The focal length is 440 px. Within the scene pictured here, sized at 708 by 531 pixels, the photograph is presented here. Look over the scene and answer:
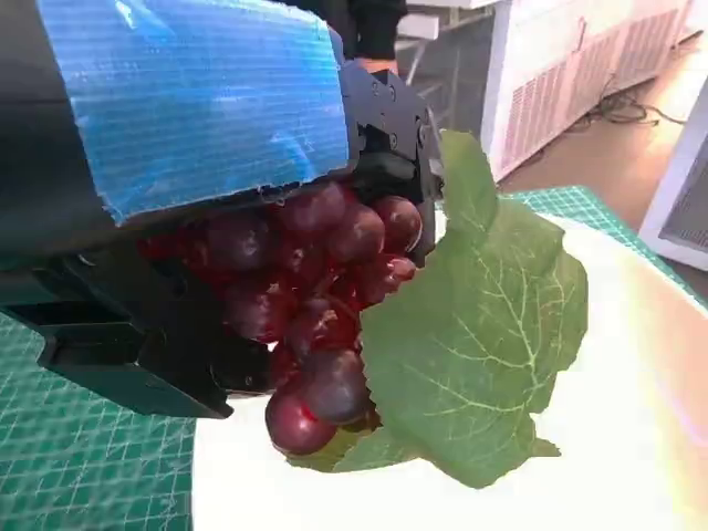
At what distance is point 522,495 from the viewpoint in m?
0.212

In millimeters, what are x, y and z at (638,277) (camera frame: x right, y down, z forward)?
(158, 5, 238)

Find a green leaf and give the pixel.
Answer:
(476, 333)

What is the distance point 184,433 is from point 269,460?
0.069m

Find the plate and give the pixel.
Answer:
(631, 444)

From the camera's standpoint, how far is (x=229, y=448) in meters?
0.186

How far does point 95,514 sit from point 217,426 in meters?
0.085

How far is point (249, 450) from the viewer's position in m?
0.192

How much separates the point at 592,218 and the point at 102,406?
1.254ft

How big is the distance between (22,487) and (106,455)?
0.039m

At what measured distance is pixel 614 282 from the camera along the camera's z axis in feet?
0.818

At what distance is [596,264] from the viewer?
257 mm

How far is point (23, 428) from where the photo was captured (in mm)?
243

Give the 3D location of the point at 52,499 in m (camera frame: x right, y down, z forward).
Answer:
(-0.149, 0.115, 0.213)

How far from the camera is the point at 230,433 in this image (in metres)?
0.190

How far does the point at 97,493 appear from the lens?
0.213 meters
